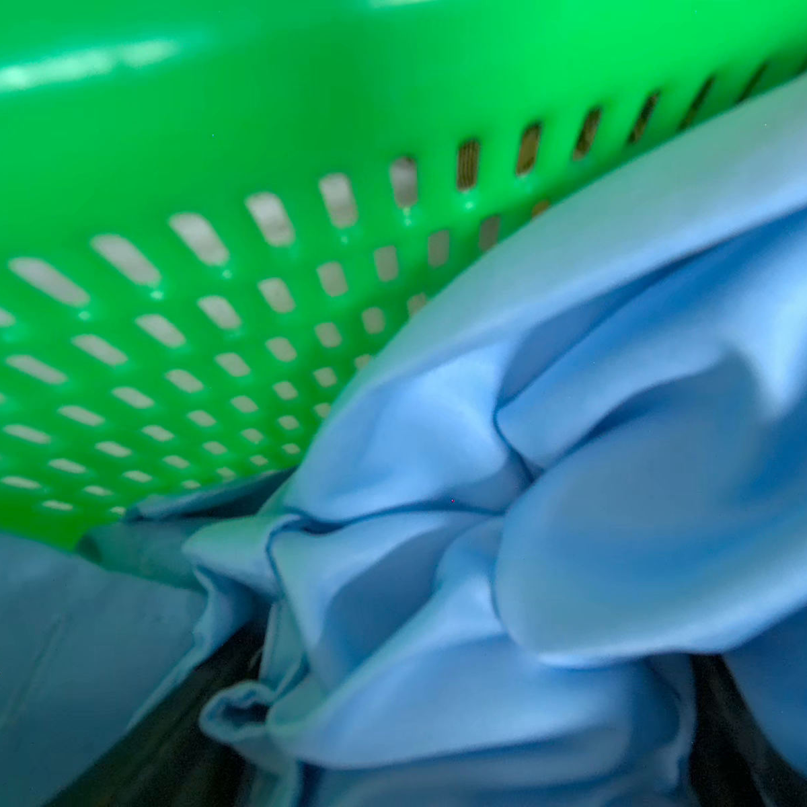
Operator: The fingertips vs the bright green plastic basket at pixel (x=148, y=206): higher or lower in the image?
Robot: The fingertips are lower in the image.
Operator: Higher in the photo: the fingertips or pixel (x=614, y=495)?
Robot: Pixel (x=614, y=495) is higher in the photo.
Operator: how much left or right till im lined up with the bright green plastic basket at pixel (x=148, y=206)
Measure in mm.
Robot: 39 millimetres left, approximately.
